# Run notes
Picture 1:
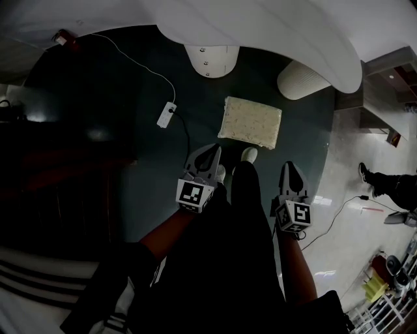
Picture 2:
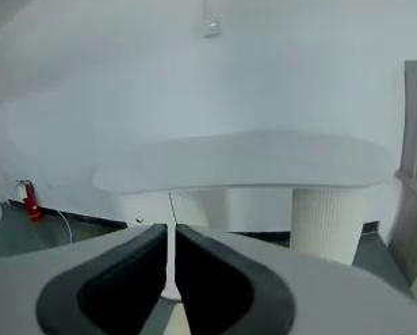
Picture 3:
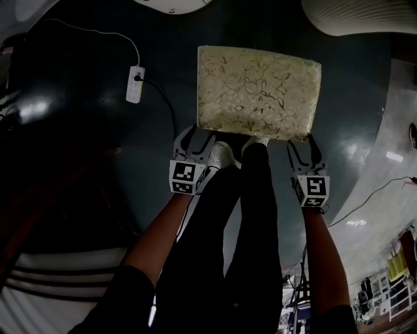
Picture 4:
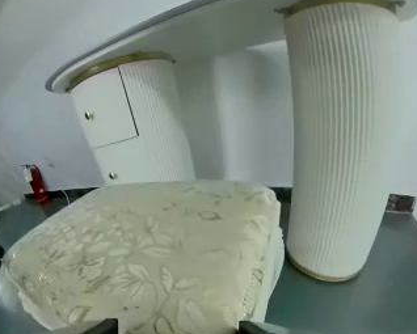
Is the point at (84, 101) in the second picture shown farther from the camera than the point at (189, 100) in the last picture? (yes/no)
Yes.
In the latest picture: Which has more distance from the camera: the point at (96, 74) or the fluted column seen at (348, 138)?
The point at (96, 74).
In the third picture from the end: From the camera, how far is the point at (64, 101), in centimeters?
About 122.2 cm.
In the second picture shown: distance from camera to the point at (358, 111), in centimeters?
About 92.7 cm.
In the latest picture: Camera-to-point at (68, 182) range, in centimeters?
About 159.1 cm.
